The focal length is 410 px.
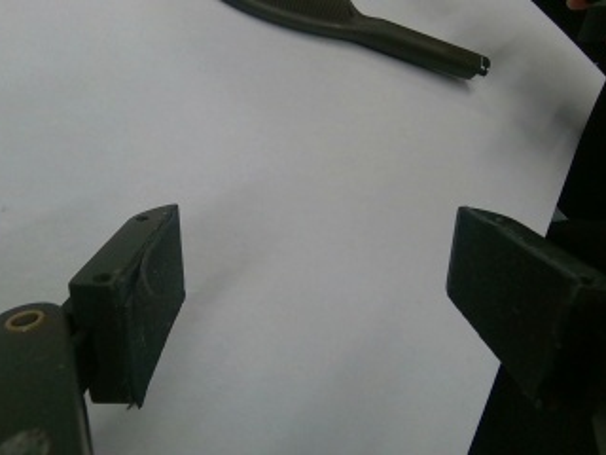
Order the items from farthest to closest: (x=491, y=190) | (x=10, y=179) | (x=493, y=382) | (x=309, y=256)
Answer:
(x=491, y=190) > (x=493, y=382) > (x=309, y=256) > (x=10, y=179)

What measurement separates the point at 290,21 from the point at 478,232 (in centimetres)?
19.3

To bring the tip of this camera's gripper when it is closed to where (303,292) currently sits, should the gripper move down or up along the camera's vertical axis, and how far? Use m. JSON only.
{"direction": "down", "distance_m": 0.020}

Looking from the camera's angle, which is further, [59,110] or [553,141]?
[553,141]

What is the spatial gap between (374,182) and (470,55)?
153 mm

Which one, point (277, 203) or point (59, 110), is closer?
point (59, 110)

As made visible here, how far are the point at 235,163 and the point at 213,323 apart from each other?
72mm

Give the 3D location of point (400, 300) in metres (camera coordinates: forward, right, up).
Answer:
(0.194, 0.045, -0.034)

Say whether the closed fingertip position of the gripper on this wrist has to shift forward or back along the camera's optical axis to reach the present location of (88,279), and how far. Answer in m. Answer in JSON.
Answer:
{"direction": "back", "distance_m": 0.049}

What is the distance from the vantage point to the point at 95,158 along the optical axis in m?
0.149

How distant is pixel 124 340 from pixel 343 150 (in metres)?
0.174

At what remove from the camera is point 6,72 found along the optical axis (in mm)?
146

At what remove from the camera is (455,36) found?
350 millimetres

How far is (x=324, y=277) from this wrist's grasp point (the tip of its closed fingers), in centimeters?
6.7

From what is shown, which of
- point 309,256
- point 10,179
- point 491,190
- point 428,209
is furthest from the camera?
point 491,190

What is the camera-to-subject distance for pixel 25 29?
0.519ft

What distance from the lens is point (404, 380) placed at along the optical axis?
17.6 centimetres

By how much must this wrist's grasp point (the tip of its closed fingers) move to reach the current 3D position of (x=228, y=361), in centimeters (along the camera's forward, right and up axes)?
(2.9, -2.8, -4.0)

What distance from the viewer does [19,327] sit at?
0.203 ft

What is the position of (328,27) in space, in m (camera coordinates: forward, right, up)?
(0.253, 0.015, 0.123)

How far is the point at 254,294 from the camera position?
0.158 meters

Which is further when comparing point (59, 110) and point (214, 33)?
point (214, 33)

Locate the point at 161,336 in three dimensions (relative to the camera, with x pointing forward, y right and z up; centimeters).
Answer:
(8.4, -3.0, -2.3)

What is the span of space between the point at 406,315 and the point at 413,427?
0.153 feet

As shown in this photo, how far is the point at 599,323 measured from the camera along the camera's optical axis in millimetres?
74

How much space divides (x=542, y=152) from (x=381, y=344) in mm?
240

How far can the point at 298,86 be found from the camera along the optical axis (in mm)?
226
